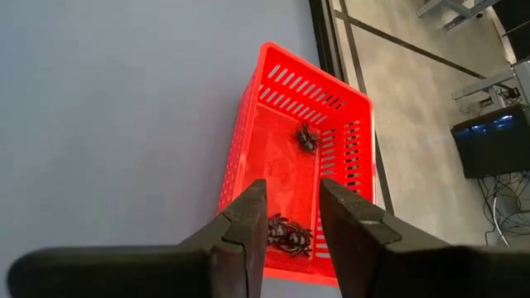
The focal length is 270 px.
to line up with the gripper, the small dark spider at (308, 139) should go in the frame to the left.
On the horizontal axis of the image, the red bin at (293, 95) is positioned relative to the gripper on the right.
